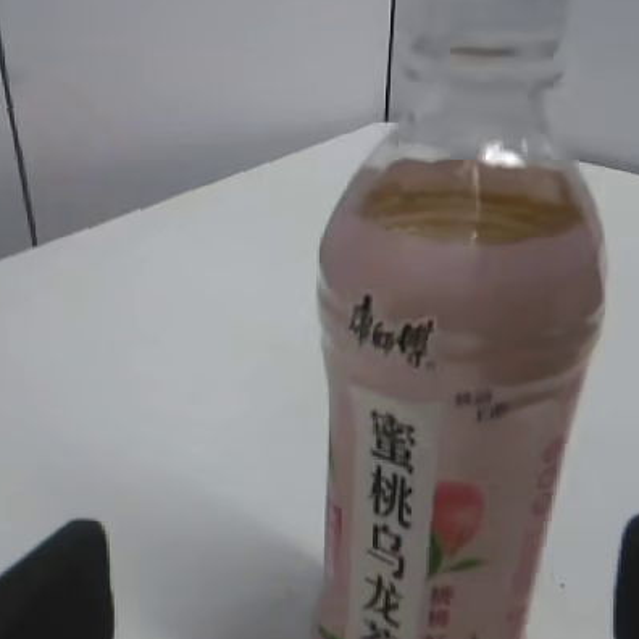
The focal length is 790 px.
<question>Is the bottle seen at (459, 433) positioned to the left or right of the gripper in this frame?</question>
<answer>right</answer>
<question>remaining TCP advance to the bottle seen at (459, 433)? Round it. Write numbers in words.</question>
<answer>five centimetres</answer>
